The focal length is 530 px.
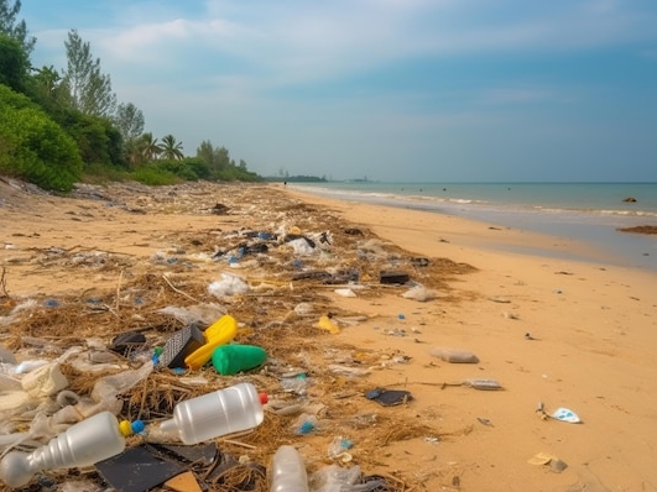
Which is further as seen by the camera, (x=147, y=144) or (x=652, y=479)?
(x=147, y=144)

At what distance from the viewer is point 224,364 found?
10.6 ft

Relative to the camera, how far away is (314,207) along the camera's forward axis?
2265 cm

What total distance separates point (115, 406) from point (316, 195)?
3919cm

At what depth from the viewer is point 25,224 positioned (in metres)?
9.94

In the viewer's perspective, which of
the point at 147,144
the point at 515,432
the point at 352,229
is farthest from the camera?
the point at 147,144

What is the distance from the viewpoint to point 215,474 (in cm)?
210

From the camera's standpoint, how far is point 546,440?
104 inches

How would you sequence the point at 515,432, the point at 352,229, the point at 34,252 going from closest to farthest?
1. the point at 515,432
2. the point at 34,252
3. the point at 352,229

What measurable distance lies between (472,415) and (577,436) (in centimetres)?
53

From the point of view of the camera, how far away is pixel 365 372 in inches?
136

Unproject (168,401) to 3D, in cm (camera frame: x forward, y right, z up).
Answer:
(272, -81, -79)

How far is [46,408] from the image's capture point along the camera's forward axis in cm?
259

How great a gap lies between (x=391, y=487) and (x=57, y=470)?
1305 mm

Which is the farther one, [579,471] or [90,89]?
[90,89]

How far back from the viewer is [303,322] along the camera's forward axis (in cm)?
455

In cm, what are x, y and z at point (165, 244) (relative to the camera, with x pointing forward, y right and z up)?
(867, -265, 3)

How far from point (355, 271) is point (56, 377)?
14.7ft

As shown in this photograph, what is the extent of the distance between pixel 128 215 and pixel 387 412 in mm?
12175

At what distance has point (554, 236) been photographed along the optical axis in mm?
14531

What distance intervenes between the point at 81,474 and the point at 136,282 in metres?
3.39

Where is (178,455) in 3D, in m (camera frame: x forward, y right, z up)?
(2.25, -0.63, -0.88)

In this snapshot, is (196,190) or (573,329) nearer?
(573,329)
